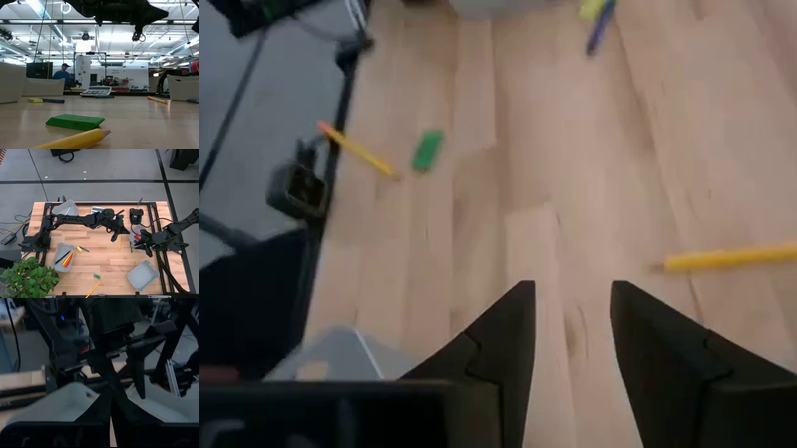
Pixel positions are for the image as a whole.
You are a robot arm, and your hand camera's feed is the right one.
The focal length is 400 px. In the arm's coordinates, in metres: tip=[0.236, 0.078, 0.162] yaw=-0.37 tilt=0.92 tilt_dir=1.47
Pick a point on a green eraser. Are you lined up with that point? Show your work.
Green eraser: pixel (429, 151)
Where the gripper would land if lowered straight down: (650, 387)
Gap right in the picture ≈ -0.193 m
Gap up in the picture ≈ 0.236 m
Picture right, in the arm's axes = (cos(yaw), sin(yaw)) = (cos(-0.37), sin(-0.37)) = (0.932, -0.362)
Picture up, in the arm's axes = (-sin(yaw), cos(yaw)) = (0.362, 0.932)
Move = gap right × picture right + gap up × picture up = -0.193 × (0.932, -0.362) + 0.236 × (0.362, 0.932) = (-0.094, 0.290) m
New position = tip + move = (0.236, 0.078) + (-0.094, 0.290) = (0.142, 0.368) m
Length of the move = √((-0.094)² + 0.290²) = 0.305 m
Lined up (within 0.02 m)? 0.305 ≥ 0.02, so no
